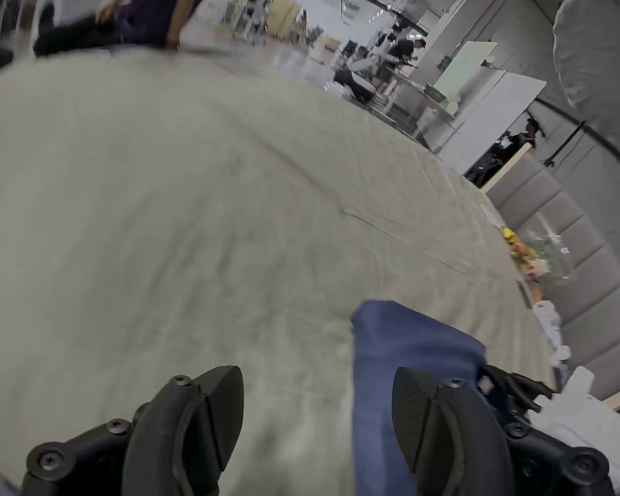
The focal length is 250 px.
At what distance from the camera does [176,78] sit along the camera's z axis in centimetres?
38.6

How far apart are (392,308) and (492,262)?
0.480 metres

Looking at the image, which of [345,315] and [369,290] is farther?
[369,290]

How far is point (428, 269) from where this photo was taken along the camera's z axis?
13.59 inches

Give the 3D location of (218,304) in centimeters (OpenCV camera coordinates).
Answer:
(-6.7, 4.1, 17.5)

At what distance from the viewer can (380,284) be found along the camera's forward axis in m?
0.272

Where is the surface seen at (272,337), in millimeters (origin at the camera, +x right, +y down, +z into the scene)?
(-28, 67, 179)

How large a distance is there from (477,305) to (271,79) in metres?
0.749

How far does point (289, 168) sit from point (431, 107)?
4376 millimetres

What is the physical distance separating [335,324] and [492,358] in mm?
291

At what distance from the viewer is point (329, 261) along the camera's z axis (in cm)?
25.7

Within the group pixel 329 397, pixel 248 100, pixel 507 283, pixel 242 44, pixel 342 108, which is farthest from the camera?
pixel 242 44

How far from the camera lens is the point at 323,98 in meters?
0.701

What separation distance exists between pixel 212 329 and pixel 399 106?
5.653 meters

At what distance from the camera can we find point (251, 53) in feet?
9.980

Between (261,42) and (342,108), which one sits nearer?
(342,108)

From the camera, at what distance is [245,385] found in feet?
0.485

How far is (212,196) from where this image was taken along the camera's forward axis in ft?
0.774

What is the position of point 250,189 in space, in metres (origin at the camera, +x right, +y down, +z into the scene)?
(-0.066, -0.065, 0.269)

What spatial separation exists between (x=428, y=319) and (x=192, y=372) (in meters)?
0.241

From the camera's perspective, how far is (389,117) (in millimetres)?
3772

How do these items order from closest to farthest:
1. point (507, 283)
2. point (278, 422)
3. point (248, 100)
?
1. point (278, 422)
2. point (248, 100)
3. point (507, 283)

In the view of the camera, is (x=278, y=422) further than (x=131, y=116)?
No
